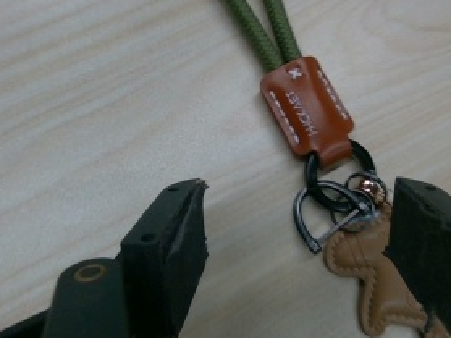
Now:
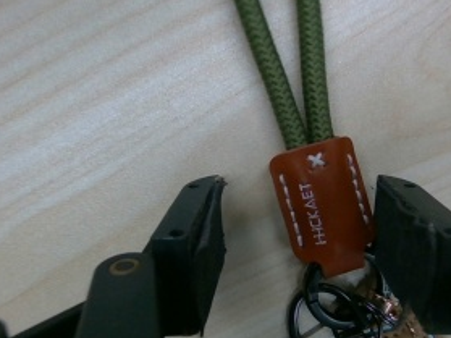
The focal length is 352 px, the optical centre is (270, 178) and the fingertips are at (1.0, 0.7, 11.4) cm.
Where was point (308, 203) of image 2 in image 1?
[295, 106]
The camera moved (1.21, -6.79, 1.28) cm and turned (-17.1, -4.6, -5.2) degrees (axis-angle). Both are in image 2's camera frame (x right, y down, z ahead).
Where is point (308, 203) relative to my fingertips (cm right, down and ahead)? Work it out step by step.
Match in image 1: (295, 106)
Lens distortion: small
Corrected for the turn = (295, 106) rotated by (17.1, 4.6, 5.2) degrees = (341, -11)
Parallax in y = -11 − 203 = -214 px
Pixels from centre = -11 − 178 = -189 px
Depth = (focal length × move down − pixels from centre × move ahead) / parallax = (352 × (-6.79) − (-189) × 1.28) / (-214) = (-2390.08 − (-241.92)) / (-214) = -2148.16 / (-214) = 10.0 cm
Right of the camera = (x − centre x) × depth / focal length = (308 − 270) × 10.0 / 352 = 1.1 cm
Down from the camera = (y − centre y) × depth / focal length = (203 − 178) × 10.0 / 352 = 0.7 cm
Offset = (right, down, depth) − fingertips = (1.1, 0.7, 10.0) − (1.0, 0.7, 11.4) = (0.1, 0.0, -1.4) cm
Would closing now pinch that exact spot? yes
